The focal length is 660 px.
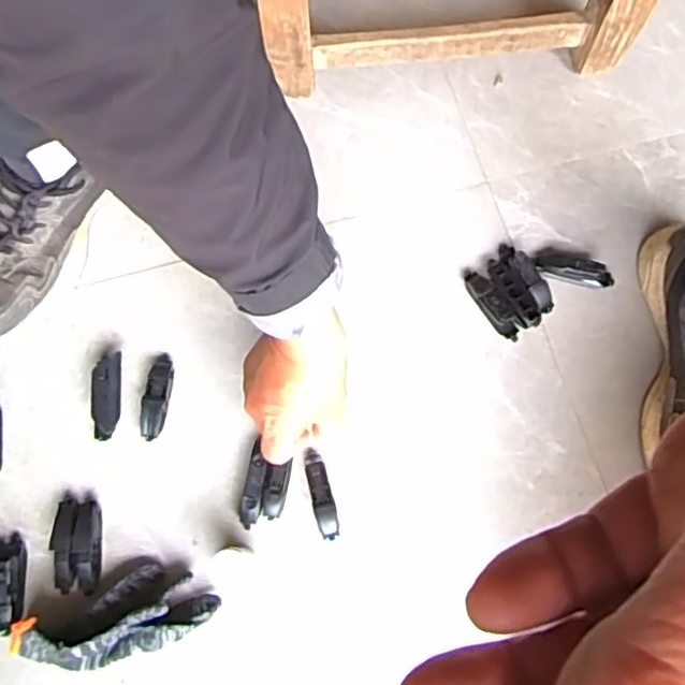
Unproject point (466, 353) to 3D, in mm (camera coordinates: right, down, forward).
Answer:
(124, 11, 661)

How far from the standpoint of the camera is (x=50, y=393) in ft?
2.111

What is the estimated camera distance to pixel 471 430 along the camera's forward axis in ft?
2.102

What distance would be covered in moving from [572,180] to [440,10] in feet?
0.853

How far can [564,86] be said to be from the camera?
750 mm

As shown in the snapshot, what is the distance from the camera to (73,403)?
64.3 cm

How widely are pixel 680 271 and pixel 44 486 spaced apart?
0.620m

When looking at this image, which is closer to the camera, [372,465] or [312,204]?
[312,204]

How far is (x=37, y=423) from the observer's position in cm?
63.4

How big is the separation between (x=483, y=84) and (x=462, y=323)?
288 millimetres

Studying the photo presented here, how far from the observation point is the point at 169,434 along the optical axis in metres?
0.632

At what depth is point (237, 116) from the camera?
33.3cm

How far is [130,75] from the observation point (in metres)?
0.281

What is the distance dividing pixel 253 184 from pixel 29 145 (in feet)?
0.873

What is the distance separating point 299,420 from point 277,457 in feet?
0.158

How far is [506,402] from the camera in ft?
2.114

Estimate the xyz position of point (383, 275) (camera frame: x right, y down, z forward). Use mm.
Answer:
(43, -70, 689)

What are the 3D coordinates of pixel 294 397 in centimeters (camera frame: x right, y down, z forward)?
(-3.8, 4.4, 52.3)

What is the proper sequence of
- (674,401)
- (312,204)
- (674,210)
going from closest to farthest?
(312,204) → (674,401) → (674,210)

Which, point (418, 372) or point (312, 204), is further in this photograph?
point (418, 372)

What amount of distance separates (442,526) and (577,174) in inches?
15.96

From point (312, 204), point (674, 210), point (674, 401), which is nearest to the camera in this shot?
point (312, 204)

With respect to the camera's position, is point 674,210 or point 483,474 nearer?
point 483,474
